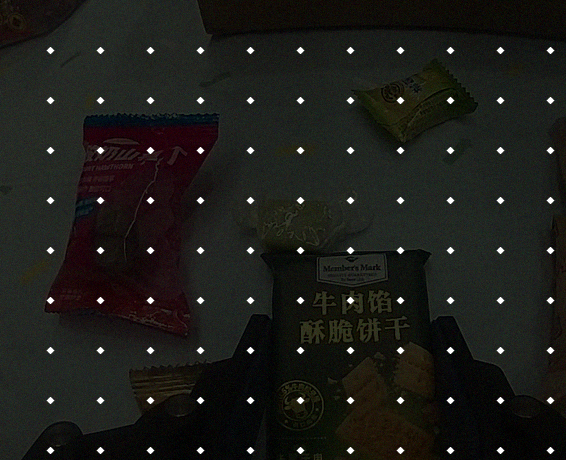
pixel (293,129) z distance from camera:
16.6 cm
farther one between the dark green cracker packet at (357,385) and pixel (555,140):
pixel (555,140)
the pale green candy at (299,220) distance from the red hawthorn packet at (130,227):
5.4 cm
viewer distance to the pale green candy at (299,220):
13.6 cm
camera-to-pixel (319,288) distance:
12.0 cm
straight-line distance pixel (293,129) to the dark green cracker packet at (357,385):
10.2 cm
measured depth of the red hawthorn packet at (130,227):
12.5 cm
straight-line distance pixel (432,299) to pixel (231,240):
6.9 cm
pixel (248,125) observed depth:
17.0 cm
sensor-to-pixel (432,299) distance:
12.5 cm
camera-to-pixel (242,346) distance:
10.5 cm
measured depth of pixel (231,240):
14.5 cm
